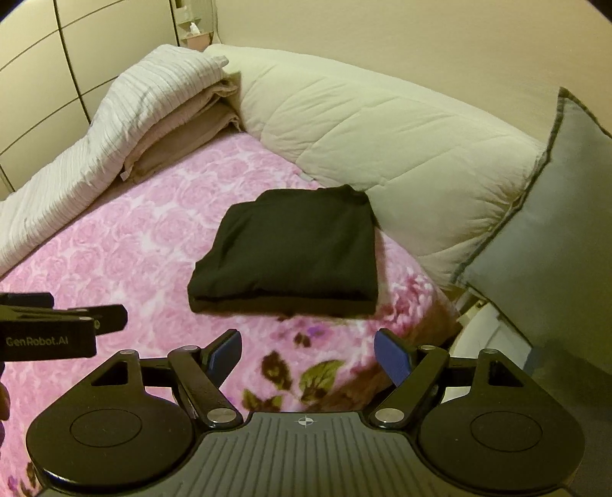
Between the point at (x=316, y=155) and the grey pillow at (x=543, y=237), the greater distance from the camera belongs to the point at (x=316, y=155).
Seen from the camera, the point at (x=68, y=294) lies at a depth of 57 cm.
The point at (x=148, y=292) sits 55 cm from the camera.
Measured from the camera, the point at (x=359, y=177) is 59 cm away.
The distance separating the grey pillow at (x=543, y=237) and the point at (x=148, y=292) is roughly 76 cm.
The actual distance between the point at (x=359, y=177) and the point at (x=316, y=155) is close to 14 cm.
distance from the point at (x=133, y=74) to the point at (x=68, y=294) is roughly 83 cm
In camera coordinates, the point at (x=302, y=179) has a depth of 74 cm.
